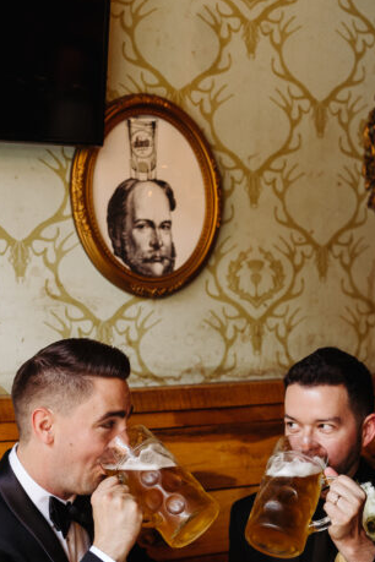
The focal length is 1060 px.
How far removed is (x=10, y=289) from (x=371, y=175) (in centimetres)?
124

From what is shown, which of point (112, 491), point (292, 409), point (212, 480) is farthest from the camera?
point (212, 480)

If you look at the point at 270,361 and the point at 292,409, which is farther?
the point at 270,361

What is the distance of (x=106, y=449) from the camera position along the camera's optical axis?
2086mm

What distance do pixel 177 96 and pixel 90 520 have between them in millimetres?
1256

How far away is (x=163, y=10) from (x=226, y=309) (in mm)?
833

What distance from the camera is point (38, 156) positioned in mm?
2767

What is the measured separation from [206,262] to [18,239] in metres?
0.57

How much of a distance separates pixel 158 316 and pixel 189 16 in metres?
0.83

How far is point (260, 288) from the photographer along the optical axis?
10.2 feet

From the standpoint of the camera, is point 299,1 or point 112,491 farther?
point 299,1

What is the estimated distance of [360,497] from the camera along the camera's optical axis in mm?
1989

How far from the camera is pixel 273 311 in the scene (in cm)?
313

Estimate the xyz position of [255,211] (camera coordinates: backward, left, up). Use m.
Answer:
(-3.12, -0.20, 0.20)

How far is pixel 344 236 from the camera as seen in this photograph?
10.7 ft

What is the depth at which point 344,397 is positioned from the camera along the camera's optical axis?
7.89ft

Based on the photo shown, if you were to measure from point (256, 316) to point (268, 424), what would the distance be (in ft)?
1.06

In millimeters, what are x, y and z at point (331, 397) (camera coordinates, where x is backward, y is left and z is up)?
(-2386, -327, -264)

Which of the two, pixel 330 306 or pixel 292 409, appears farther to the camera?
pixel 330 306

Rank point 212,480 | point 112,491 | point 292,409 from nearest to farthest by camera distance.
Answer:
point 112,491 < point 292,409 < point 212,480

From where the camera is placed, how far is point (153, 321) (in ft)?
9.59

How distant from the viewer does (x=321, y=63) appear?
10.7 ft

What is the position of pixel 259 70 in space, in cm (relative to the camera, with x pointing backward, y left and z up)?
(-314, -21, 60)
